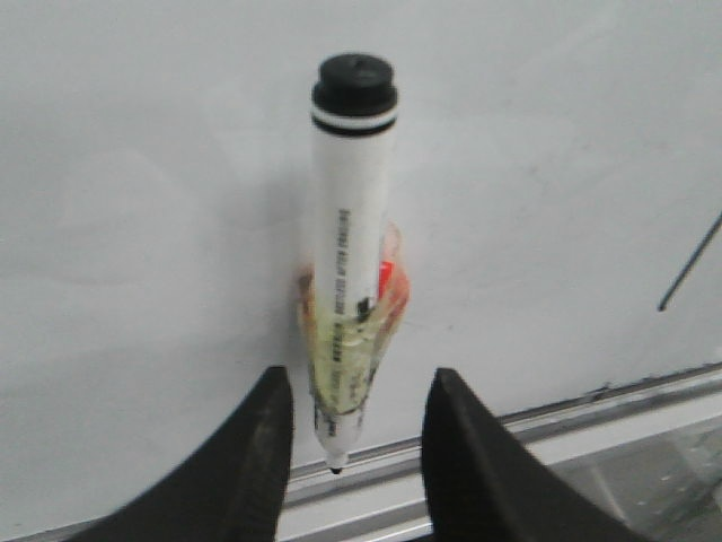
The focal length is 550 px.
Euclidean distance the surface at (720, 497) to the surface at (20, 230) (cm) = 55.0
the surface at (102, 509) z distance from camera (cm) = 19.9
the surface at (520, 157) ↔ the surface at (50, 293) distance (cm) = 11.9
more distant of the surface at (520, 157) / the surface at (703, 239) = surface at (703, 239)
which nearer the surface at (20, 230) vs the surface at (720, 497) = surface at (20, 230)
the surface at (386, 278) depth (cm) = 13.7
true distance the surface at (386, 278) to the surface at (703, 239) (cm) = 12.7
